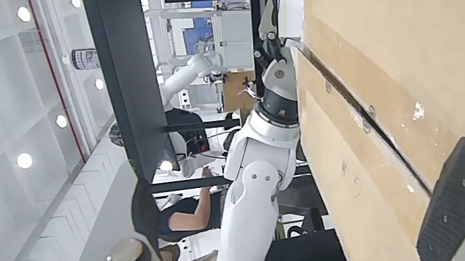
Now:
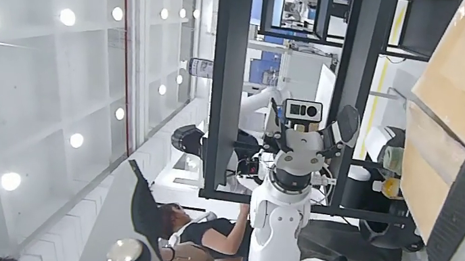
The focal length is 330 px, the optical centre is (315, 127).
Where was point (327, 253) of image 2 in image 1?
[298, 210]
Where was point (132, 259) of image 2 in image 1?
on the gripper
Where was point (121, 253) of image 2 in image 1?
on the gripper
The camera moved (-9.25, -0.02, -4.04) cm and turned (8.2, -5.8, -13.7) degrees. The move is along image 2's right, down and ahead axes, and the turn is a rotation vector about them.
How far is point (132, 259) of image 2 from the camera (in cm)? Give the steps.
Match in image 1: it moves with the camera, so can't triangulate
Depth ≈ 7.5 cm
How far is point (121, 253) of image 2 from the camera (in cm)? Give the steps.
Match in image 1: it moves with the camera, so can't triangulate
Depth ≈ 7.7 cm
